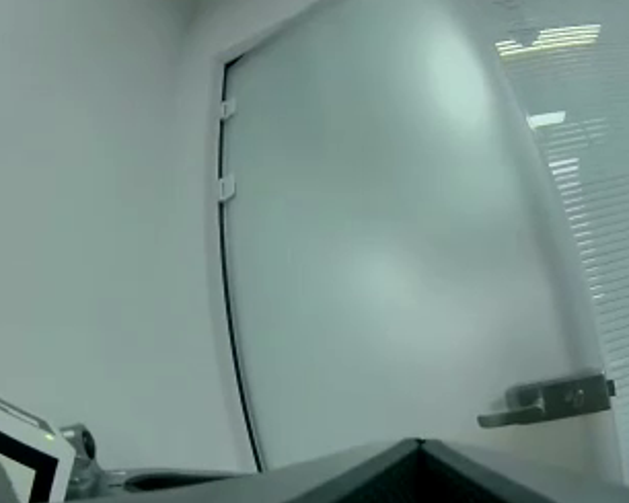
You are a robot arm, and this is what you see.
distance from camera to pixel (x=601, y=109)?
21.5 inches from the camera.
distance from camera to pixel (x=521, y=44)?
27.2 inches from the camera.
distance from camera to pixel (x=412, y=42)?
33.7 inches from the camera.
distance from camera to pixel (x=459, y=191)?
26.8 inches from the camera.
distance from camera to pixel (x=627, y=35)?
21.2 inches from the camera.
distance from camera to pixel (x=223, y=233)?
38.4 inches from the camera.
